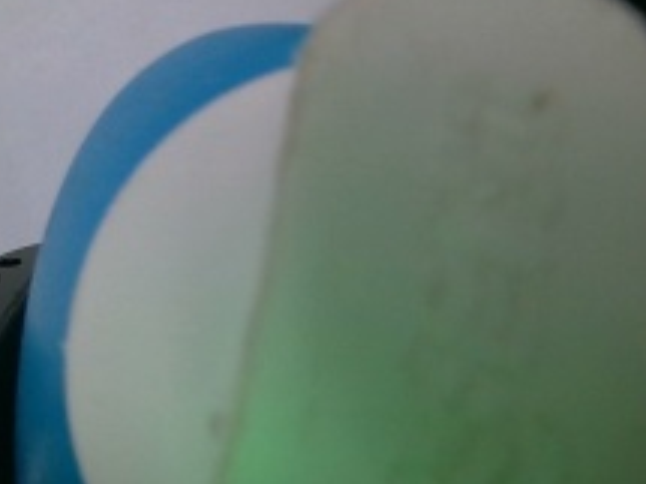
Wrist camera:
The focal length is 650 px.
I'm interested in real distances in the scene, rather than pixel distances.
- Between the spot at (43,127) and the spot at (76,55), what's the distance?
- I'd say 0.029 metres.
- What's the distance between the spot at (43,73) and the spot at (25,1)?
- 0.028 metres
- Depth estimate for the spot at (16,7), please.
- Approximately 0.222 metres.
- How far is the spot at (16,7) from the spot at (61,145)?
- About 0.054 metres.
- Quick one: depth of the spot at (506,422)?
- Roughly 0.070 metres.
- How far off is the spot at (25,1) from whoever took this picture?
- 0.223 metres, roughly.
